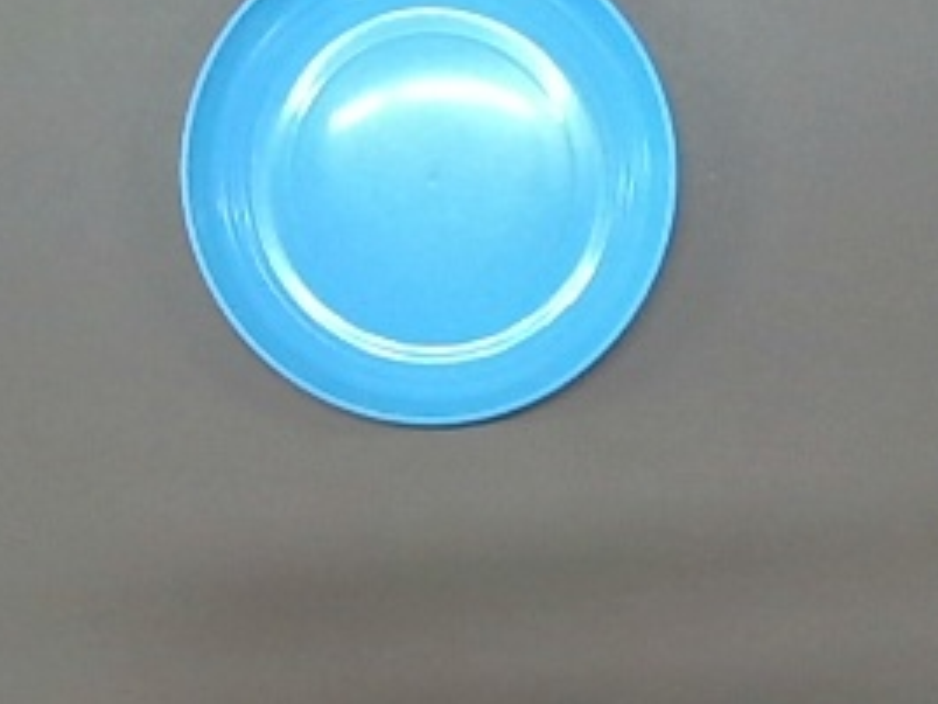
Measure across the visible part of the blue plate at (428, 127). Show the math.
Real size ≈ 19.7 cm
Opposite edges: (183, 171), (673, 171)
Size in pixels = 673 - 183 = 490 px
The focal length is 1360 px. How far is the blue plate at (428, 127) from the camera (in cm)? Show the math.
Depth = focal length · real size / size in pixels = 1360 · 19.7 / 490 = 54.7 cm
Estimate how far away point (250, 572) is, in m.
0.59
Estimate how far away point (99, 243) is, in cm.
57.0
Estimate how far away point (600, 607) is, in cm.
58.9
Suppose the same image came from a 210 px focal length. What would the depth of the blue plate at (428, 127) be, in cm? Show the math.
Depth = focal length · real size / size in pixels = 210 · 19.7 / 490 = 8.4 cm
